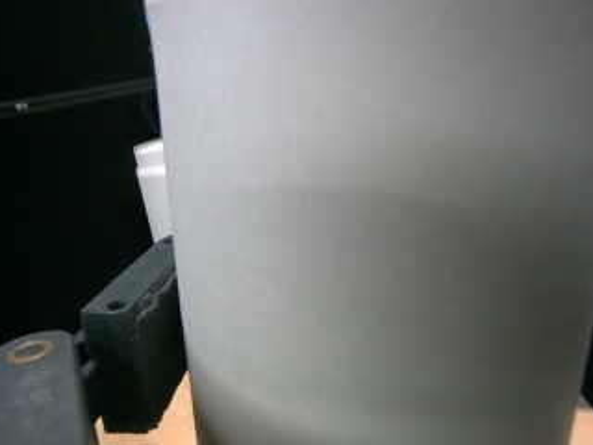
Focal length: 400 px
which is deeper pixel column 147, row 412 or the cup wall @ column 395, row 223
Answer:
Pixel column 147, row 412 is more distant.
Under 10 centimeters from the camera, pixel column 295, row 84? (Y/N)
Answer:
Y
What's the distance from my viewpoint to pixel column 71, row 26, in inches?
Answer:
Roughly 48 inches.
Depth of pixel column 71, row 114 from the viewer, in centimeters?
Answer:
Roughly 126 centimeters.
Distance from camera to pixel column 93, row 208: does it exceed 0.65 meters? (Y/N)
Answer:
Y
